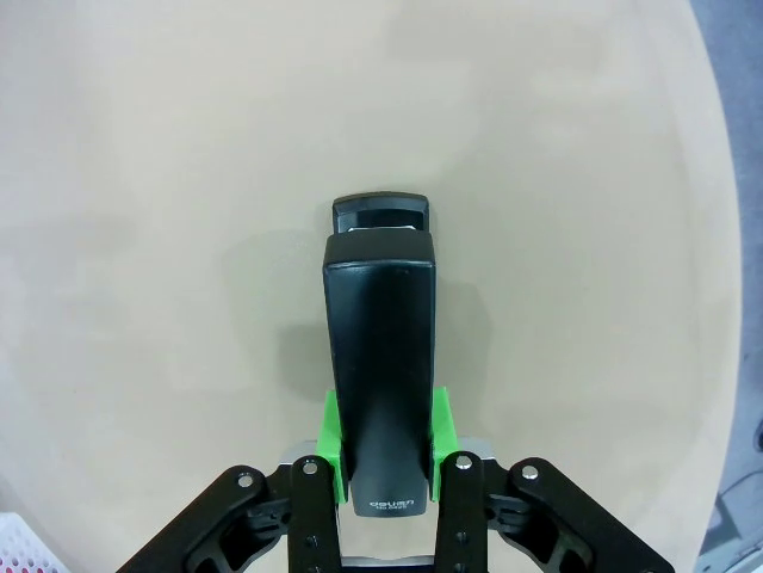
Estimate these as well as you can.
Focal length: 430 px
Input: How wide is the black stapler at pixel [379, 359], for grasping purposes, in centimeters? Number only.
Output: 2.5
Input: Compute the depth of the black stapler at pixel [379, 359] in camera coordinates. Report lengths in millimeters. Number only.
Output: 106
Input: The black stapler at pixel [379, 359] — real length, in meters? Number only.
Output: 0.108
